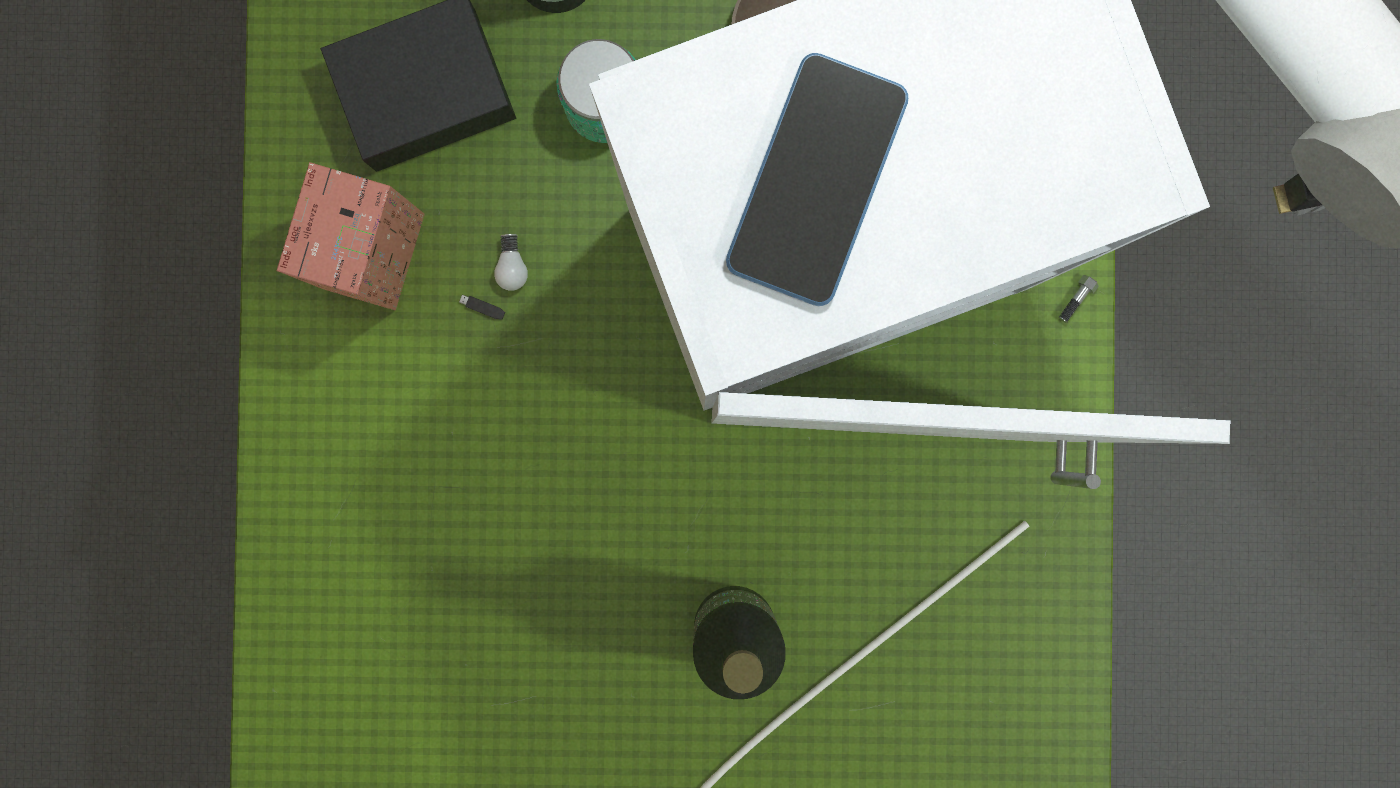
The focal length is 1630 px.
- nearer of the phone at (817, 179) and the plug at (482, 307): The phone
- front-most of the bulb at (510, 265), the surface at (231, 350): The bulb at (510, 265)
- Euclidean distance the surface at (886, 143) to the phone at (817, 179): 0.05 meters
